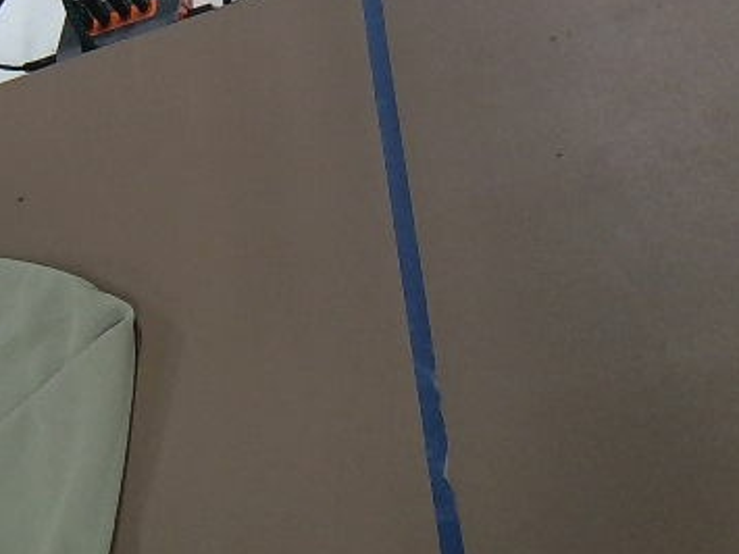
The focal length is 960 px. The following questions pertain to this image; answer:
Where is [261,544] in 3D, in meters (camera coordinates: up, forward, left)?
(-0.121, 0.431, 0.049)

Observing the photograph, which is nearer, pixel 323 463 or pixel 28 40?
pixel 323 463

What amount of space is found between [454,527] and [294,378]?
0.101 m

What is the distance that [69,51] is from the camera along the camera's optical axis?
64.3cm

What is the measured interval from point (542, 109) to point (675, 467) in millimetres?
170

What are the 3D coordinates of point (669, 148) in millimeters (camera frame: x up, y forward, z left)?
(56, 424, -130)

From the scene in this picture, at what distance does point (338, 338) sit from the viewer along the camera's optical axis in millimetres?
448

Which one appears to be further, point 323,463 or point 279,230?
point 279,230

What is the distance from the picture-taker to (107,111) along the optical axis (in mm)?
528

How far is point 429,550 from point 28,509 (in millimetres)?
204

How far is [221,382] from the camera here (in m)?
0.460

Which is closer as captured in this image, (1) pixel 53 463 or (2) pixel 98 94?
(1) pixel 53 463

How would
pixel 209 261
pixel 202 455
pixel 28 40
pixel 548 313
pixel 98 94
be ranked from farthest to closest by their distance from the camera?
pixel 28 40 > pixel 98 94 > pixel 209 261 > pixel 202 455 > pixel 548 313

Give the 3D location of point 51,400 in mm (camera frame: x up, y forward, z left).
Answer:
(-63, 480, 161)

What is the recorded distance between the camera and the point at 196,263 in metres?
0.483

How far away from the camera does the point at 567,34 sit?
455mm

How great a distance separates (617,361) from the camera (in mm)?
406

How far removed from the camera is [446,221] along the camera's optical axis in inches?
17.59

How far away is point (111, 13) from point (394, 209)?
289 mm

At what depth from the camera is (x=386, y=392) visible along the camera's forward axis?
43.3 centimetres

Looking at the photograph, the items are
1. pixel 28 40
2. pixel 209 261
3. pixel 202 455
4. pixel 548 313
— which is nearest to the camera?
pixel 548 313

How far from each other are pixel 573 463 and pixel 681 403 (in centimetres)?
5.0

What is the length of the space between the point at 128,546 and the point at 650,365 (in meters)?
0.253
